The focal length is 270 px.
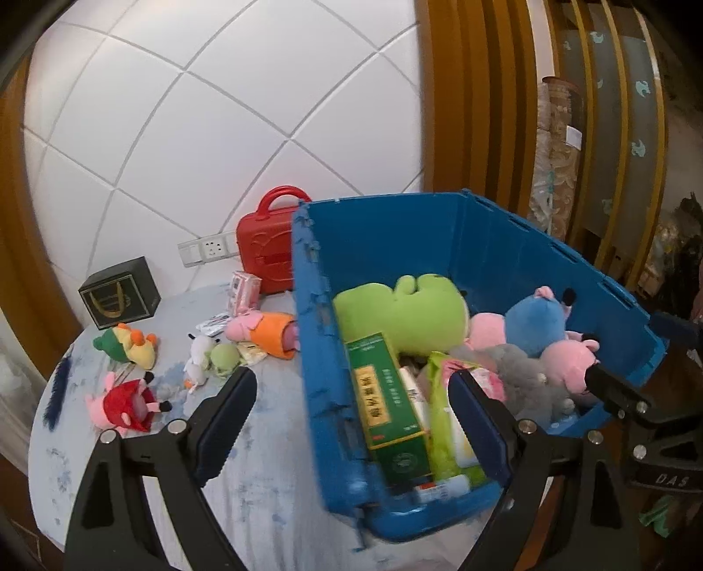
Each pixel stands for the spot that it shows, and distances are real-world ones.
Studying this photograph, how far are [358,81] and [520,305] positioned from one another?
2.541 feet

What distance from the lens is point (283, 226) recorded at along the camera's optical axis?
67.0 cm

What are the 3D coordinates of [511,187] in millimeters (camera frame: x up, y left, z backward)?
(422, -622, -845)

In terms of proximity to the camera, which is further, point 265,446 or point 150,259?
point 150,259

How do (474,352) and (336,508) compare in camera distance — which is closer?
(336,508)

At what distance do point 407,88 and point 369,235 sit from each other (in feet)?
1.890

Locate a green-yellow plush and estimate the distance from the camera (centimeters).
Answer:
(128, 345), 49.7 centimeters

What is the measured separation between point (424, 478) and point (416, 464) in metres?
0.021

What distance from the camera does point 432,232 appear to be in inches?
25.00

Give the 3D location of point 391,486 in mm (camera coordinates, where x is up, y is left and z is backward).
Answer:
(-182, -39, -210)

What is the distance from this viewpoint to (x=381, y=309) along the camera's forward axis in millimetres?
380

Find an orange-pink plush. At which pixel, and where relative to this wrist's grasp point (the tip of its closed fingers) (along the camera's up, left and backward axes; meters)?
(264, 332), offset (-0.040, 0.181, -0.414)

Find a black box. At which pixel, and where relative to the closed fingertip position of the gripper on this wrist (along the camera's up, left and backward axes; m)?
(119, 292), offset (0.047, 0.735, -0.493)

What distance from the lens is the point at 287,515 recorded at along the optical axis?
0.304 m

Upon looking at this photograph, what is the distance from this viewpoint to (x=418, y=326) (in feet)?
1.202

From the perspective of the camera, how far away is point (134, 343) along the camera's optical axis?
1.672 ft

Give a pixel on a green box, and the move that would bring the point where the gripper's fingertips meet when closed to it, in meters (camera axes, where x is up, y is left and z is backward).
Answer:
[387, 404], offset (-0.073, -0.037, -0.123)

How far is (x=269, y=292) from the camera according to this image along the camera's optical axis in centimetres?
76.7

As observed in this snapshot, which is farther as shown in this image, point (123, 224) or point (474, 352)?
point (123, 224)

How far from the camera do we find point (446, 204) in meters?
0.599

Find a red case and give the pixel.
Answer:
(264, 251)

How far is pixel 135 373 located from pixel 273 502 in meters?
0.503

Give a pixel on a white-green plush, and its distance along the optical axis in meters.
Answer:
(211, 356), 0.537 meters
